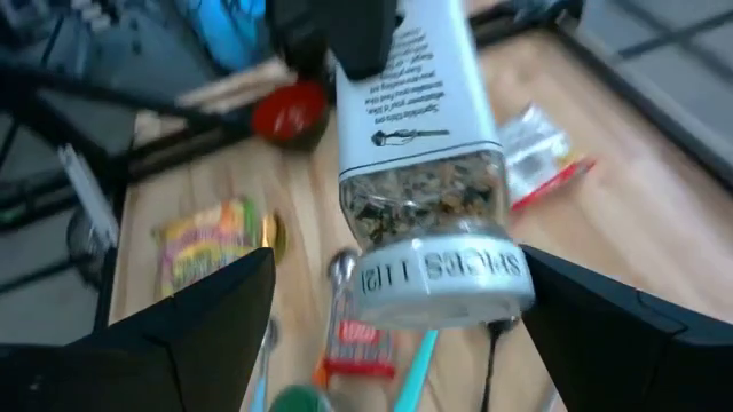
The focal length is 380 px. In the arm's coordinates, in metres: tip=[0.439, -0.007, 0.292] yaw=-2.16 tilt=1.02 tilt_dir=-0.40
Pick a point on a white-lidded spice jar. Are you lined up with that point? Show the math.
White-lidded spice jar: pixel (441, 276)
Spot straight below the gripper: (401, 267)
Error right in the image ~ 0.012 m
Error up in the image ~ -0.015 m
Image right, in the arm's axes = (cos(yaw), sin(yaw)) = (cos(-2.16), sin(-2.16)) = (-0.556, -0.831)
Image up, in the arm's axes = (-sin(yaw), cos(yaw)) = (0.831, -0.556)
Move = error right * image right + error up * image up = 0.012 * (-0.556, -0.831) + (-0.015) * (0.831, -0.556) = (-0.019, -0.002) m
Target = tip + move = (0.439, -0.007) + (-0.019, -0.002) = (0.420, -0.009) m
Length of the move = sqrt((-0.019)**2 + (-0.002)**2) = 0.019 m
Lined up (within 0.02 m)? 0.019 < 0.02, so yes
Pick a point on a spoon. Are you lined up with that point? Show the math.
Spoon: pixel (260, 394)
Spot straight below the gripper: (401, 267)
Error right in the image ~ -0.206 m
Error up in the image ~ 0.019 m (measured parallel to the ground, though from here the point appears below the landing spot)
Image right, in the arm's axes = (cos(yaw), sin(yaw)) = (cos(-2.16), sin(-2.16)) = (-0.556, -0.831)
Image up, in the arm's axes = (-sin(yaw), cos(yaw)) = (0.831, -0.556)
Move = error right * image right + error up * image up = -0.206 * (-0.556, -0.831) + 0.019 * (0.831, -0.556) = (0.130, 0.161) m
Target = tip + move = (0.439, -0.007) + (0.130, 0.161) = (0.569, 0.154) m
Length of the move = sqrt(0.130**2 + 0.161**2) = 0.207 m
Lined up (within 0.02 m)? 0.207 >= 0.02, so no
